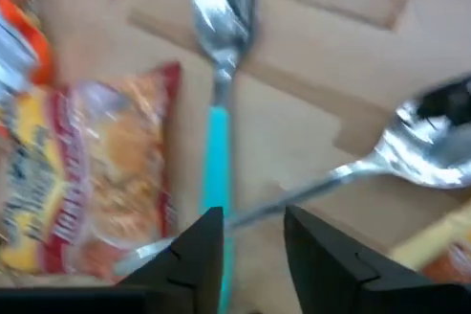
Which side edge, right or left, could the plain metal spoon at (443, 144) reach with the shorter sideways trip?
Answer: Right.
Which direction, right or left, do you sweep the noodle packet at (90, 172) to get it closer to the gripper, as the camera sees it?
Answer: Right.
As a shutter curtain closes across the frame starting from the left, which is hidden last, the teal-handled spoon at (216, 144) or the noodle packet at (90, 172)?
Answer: The teal-handled spoon.
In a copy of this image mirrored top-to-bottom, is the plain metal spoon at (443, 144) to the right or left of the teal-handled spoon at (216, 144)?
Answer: Right.
